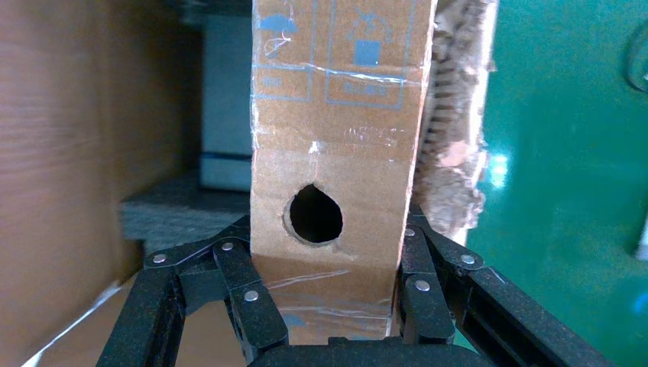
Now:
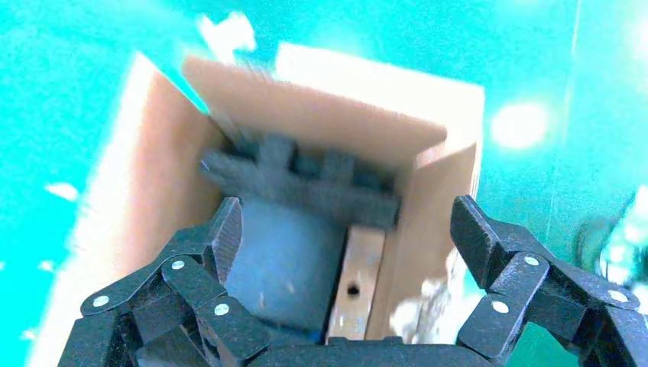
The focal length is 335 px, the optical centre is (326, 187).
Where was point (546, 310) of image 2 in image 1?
on the gripper
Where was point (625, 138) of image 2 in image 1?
out of view
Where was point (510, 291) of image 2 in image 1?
on the gripper
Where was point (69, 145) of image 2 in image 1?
out of view
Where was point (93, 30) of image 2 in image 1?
out of view
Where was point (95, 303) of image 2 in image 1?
on the gripper
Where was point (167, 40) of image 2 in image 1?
out of view
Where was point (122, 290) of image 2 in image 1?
on the gripper
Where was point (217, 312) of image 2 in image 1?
on the gripper
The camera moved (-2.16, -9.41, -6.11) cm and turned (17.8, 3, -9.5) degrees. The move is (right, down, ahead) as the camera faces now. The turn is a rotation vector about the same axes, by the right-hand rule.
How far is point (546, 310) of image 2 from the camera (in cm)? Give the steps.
In image 1: it moves with the camera, so can't triangulate
Depth by eye ≈ 9.8 cm
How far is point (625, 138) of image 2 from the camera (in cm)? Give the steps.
In image 1: out of view, so can't triangulate
Depth by eye ≈ 49.1 cm
